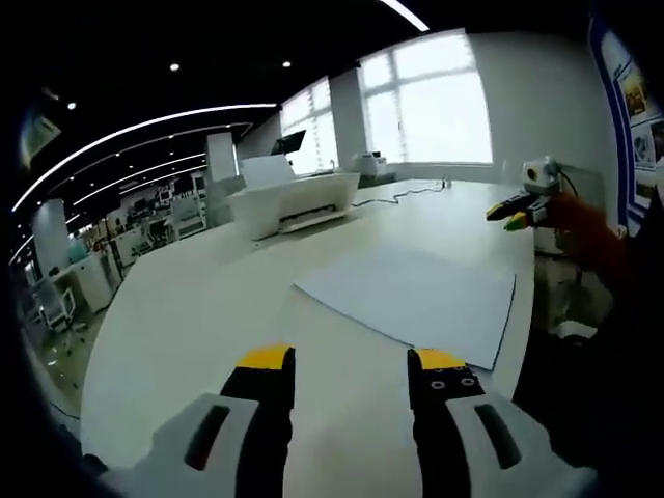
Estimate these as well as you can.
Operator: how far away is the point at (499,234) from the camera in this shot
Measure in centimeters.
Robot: approx. 44.8 centimeters
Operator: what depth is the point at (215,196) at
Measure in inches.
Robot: approx. 48.0 inches
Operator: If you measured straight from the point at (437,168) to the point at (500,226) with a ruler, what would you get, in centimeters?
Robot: approx. 218.5 centimeters
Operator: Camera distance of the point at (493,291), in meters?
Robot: approx. 0.253 meters
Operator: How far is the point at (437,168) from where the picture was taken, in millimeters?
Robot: approx. 2377 millimeters
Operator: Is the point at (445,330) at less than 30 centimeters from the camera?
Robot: yes
